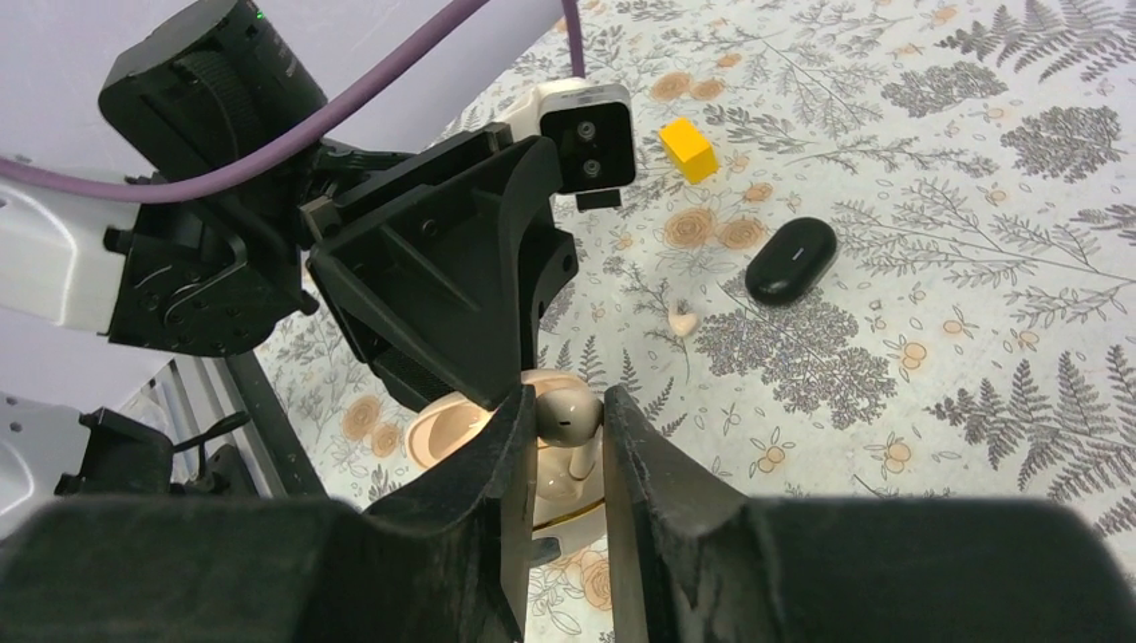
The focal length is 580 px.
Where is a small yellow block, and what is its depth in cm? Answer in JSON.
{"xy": [687, 148], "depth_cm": 44.7}
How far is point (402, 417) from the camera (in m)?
0.46
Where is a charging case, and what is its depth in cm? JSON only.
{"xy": [570, 521], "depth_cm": 15.8}
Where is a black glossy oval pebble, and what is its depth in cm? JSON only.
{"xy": [795, 257], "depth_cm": 35.6}
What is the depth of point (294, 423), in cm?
50.9
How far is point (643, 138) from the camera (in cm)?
51.6
